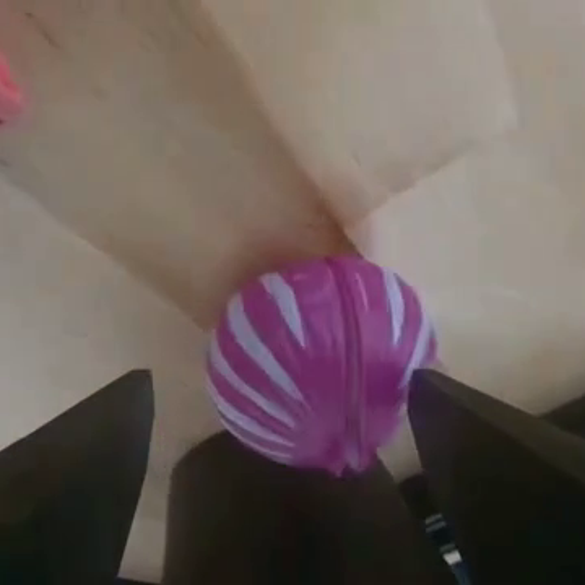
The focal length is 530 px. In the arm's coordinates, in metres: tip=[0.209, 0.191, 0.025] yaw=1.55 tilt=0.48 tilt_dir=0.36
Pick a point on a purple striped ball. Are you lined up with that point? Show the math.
Purple striped ball: pixel (320, 361)
Spot straight below the gripper: (289, 386)
Error right in the picture ~ 0.005 m
Error up in the picture ~ 0.009 m
Picture right, in the arm's axes = (cos(yaw), sin(yaw)) = (cos(1.55), sin(1.55)) = (0.021, 1.000)
Picture up, in the arm's axes = (-sin(yaw), cos(yaw)) = (-1.000, 0.021)
Move = error right * picture right + error up * picture up = 0.005 * (0.021, 1.000) + 0.009 * (-1.000, 0.021) = (-0.009, 0.005) m
Goal = tip + move = (0.209, 0.191) + (-0.009, 0.005) = (0.200, 0.196) m
Length of the move = sqrt((-0.009)**2 + 0.005**2) = 0.010 m
Lined up (within 0.02 m)? 0.010 < 0.02, so yes
